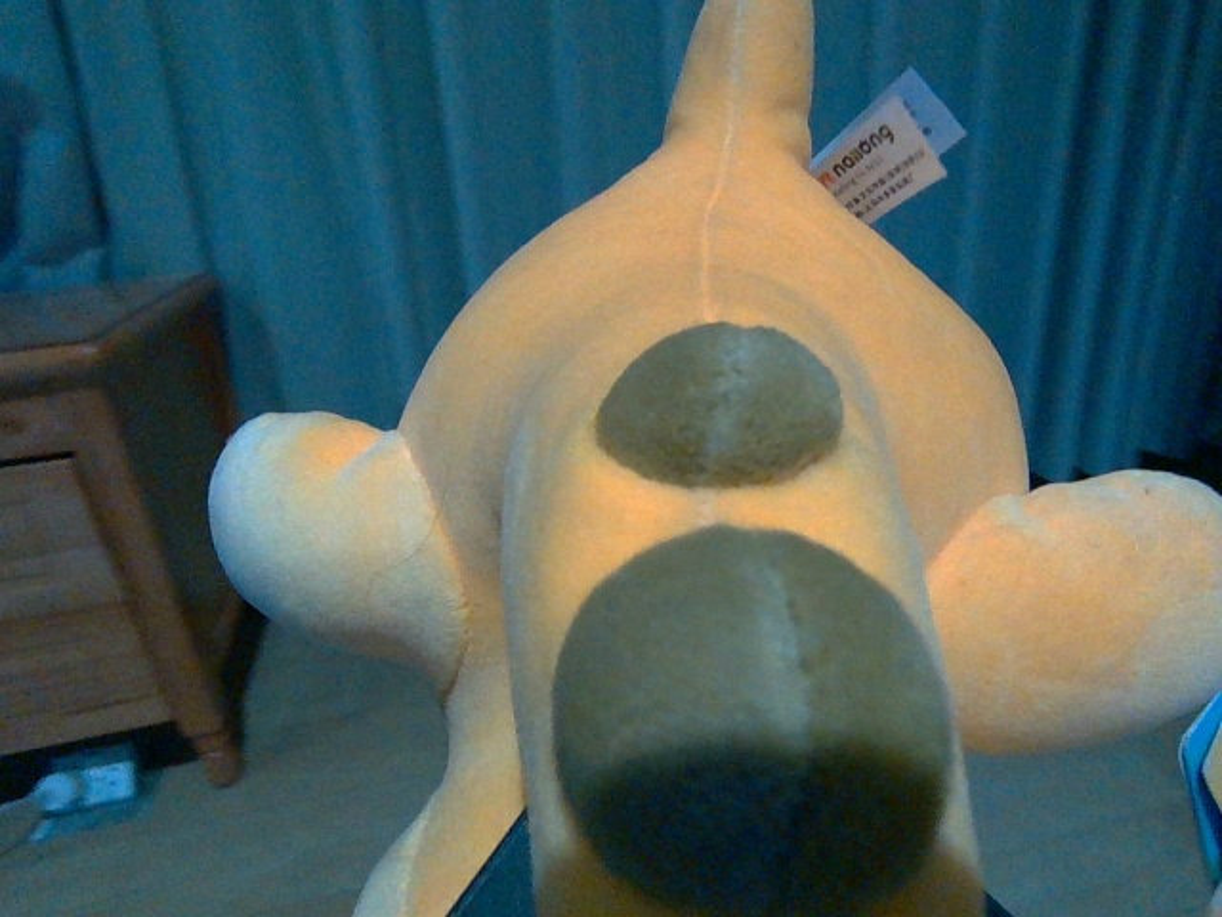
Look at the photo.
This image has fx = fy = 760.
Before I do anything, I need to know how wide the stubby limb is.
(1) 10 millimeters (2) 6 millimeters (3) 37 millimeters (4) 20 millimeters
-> (3)
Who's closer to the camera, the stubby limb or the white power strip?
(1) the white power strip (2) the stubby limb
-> (2)
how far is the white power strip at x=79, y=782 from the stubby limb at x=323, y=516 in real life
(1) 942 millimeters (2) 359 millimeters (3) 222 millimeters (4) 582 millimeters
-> (1)
